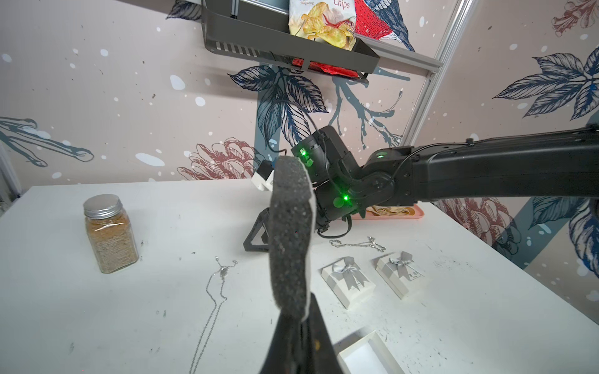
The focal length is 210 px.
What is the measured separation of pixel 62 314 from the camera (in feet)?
0.937

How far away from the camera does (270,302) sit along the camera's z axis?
13.99 inches

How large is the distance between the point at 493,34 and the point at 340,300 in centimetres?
85.1

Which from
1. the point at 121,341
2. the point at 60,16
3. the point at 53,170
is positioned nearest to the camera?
the point at 121,341

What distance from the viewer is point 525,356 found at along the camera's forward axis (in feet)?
1.189

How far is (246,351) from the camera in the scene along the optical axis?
0.292 metres

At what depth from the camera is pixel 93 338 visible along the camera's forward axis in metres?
0.272

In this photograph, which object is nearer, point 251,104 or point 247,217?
point 247,217

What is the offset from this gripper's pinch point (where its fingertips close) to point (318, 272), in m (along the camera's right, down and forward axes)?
(0.041, 0.120, 0.333)

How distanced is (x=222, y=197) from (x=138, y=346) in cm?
33.6

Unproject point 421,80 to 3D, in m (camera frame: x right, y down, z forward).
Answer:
(0.475, -0.369, 0.810)

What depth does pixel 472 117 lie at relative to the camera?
0.699 m

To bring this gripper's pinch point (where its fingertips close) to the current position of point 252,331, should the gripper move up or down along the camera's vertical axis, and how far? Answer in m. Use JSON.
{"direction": "down", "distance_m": 0.158}

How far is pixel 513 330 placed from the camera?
0.401 meters

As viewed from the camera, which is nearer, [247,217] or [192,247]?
[192,247]

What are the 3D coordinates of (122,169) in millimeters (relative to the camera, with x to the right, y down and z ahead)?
(-454, -32, 544)

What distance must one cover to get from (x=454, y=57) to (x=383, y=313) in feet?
2.733

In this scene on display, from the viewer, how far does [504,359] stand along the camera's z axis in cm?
35.1

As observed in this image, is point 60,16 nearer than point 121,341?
No

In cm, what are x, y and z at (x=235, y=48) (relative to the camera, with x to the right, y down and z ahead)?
(-12.1, -24.5, 40.8)

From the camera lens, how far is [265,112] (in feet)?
2.084

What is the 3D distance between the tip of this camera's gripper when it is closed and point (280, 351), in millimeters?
33

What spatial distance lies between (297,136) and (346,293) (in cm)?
48.6

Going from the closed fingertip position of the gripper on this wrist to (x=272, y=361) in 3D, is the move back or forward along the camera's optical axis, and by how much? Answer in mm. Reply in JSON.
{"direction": "back", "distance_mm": 35}

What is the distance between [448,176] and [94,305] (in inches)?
19.45

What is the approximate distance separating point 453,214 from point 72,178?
1155 mm

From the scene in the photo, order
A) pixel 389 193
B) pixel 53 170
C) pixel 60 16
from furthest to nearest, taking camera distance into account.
1. pixel 53 170
2. pixel 60 16
3. pixel 389 193
